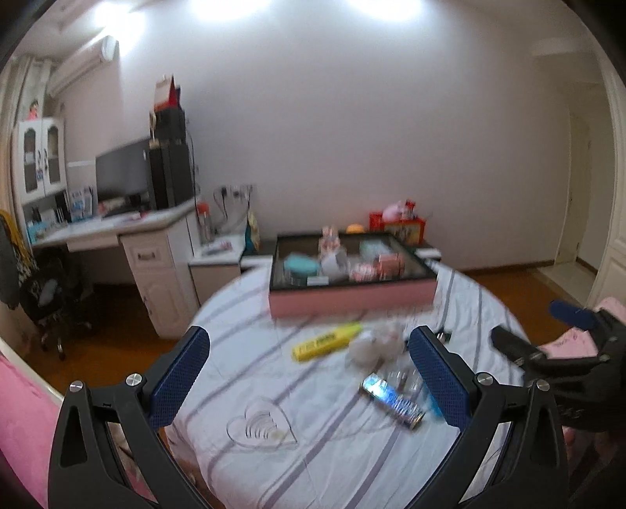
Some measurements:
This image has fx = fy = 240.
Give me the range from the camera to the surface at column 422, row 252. 131.5 cm
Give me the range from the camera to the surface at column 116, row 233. 93.9 cm
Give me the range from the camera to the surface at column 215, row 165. 136.4 cm
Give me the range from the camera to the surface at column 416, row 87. 120.4 cm
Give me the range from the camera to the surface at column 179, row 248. 111.3 cm
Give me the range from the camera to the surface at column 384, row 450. 16.2 cm
